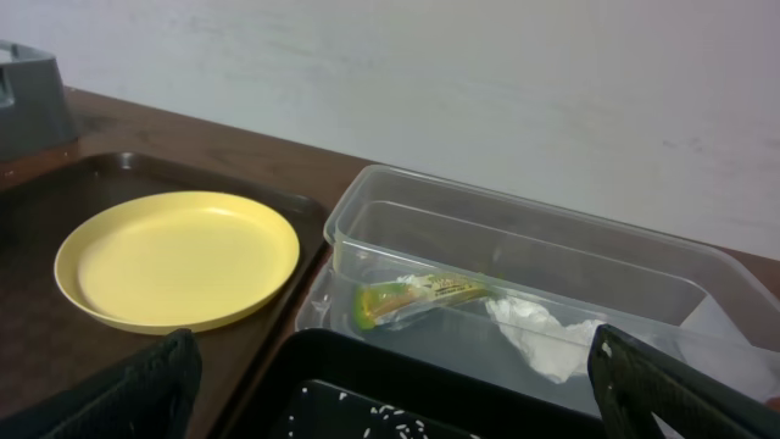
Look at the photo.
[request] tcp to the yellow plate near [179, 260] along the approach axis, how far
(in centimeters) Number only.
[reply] 22.6
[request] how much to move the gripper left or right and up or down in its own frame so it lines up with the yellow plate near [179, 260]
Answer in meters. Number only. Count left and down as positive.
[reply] 0.183, 0.106
